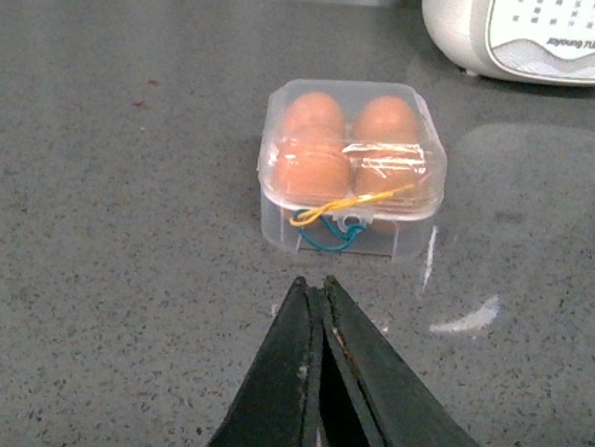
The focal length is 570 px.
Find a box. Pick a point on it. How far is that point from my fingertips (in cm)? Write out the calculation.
Where the fingertips would meet: pixel (305, 297), depth ≈ 10.2 cm
Box: pixel (352, 151), depth ≈ 30.4 cm
Forward = object depth - fingertip depth = 30.4 - 10.2 = 20.2 cm
Right of the fingertips ≈ 4.3 cm
Down from the fingertips ≈ -3.6 cm
Total distance = √(forward² + right² + down²) = √(20.2² + 4.3² + (-3.6)²) = 21.0 cm
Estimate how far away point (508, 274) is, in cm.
30.8
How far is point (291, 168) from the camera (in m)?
0.298
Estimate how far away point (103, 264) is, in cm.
29.8
